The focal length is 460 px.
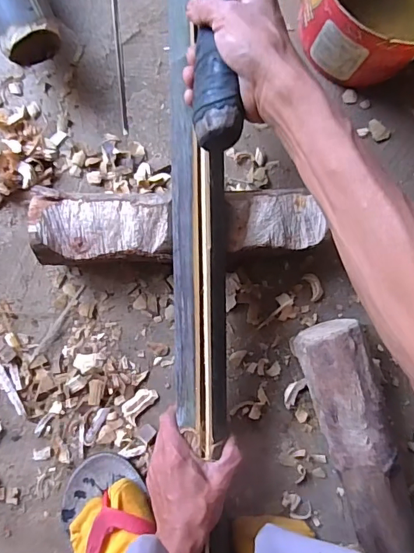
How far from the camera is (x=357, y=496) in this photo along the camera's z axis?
0.472 metres

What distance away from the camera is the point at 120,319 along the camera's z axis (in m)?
0.521

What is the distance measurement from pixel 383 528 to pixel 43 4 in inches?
24.67

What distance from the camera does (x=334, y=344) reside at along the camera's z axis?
0.467 meters

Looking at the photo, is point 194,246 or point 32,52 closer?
point 194,246

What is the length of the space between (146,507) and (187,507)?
0.072 m

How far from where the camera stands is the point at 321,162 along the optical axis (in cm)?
30.0

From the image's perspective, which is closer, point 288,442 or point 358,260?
point 358,260

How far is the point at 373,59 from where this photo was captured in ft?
1.613

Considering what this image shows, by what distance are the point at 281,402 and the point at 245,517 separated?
13.0cm

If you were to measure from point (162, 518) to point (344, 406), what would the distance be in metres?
0.210

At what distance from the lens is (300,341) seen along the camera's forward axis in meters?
0.493

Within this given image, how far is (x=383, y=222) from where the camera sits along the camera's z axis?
27.8 centimetres

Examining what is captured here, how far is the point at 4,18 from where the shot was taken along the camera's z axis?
456 mm

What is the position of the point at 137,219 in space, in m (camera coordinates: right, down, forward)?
(-0.069, -0.056, 0.460)

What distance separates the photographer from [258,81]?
31.7 centimetres

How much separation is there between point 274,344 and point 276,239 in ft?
0.425

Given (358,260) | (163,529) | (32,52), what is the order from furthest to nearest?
(32,52), (163,529), (358,260)

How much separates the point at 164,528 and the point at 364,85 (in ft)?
1.724

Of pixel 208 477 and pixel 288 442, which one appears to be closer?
pixel 208 477

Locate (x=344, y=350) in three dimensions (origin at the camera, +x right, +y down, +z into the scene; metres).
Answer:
(0.138, 0.075, 0.465)

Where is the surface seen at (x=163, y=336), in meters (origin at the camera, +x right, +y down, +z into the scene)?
(-0.049, 0.068, 0.522)

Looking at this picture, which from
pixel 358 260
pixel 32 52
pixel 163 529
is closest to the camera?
pixel 358 260
